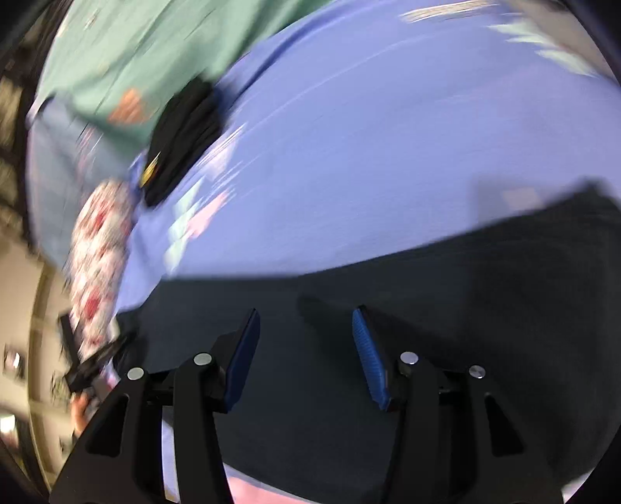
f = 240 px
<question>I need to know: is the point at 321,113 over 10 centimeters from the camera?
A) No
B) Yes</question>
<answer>B) Yes</answer>
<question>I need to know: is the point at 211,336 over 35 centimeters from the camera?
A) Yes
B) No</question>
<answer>B) No</answer>
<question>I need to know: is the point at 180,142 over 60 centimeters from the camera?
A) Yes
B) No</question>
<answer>B) No</answer>
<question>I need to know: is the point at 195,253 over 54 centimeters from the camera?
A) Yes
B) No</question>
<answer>B) No</answer>
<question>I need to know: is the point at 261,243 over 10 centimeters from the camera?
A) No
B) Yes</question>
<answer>B) Yes</answer>
